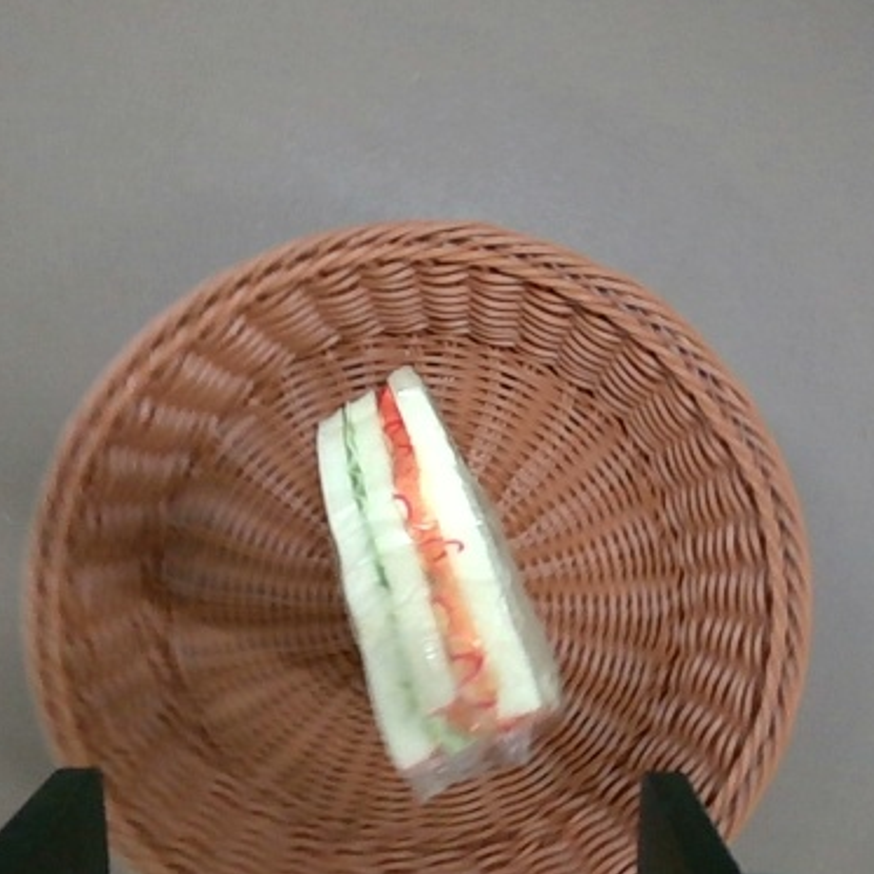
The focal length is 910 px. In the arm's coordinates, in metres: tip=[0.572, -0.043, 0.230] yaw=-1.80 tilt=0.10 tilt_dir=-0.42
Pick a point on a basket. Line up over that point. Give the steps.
Basket: pixel (162, 697)
Spot straight below the gripper: (397, 643)
Error right in the image ≈ -0.101 m
Error up in the image ≈ -0.043 m
Image right, in the arm's axes = (cos(yaw), sin(yaw)) = (cos(-1.80), sin(-1.80)) = (-0.227, -0.974)
Image up, in the arm's axes = (-sin(yaw), cos(yaw)) = (0.974, -0.227)
Move = error right × image right + error up × image up = -0.101 × (-0.227, -0.974) + (-0.043) × (0.974, -0.227) = (-0.019, 0.108) m
New position = tip + move = (0.572, -0.043) + (-0.019, 0.108) = (0.553, 0.065) m
Distance to move = √((-0.019)² + 0.108²) = 0.110 m
Lined up before the move (within 0.02 m)? 0.110 ≥ 0.02, so no
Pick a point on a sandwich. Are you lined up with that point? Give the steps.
Sandwich: pixel (429, 589)
Spot straight below the gripper: (397, 643)
Error right in the image ≈ 0.010 m
Error up in the image ≈ 0.016 m
Image right, in the arm's axes = (cos(yaw), sin(yaw)) = (cos(-1.80), sin(-1.80)) = (-0.227, -0.974)
Image up, in the arm's axes = (-sin(yaw), cos(yaw)) = (0.974, -0.227)
Move = error right × image right + error up × image up = 0.010 × (-0.227, -0.974) + 0.016 × (0.974, -0.227) = (0.013, -0.013) m
New position = tip + move = (0.572, -0.043) + (0.013, -0.013) = (0.585, -0.056) m
Distance to move = √(0.013² + (-0.013)²) = 0.018 m
Lined up (within 0.02 m)? 0.018 < 0.02, so yes
